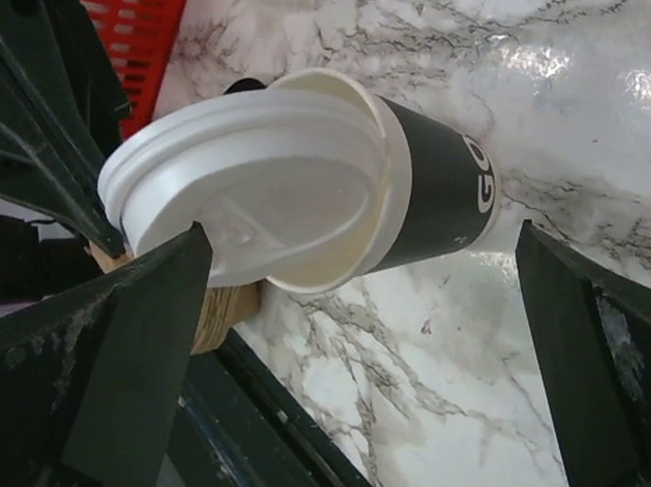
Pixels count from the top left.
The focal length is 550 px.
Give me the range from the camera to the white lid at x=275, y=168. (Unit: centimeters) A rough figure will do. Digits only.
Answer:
15
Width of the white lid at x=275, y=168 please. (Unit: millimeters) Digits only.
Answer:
78
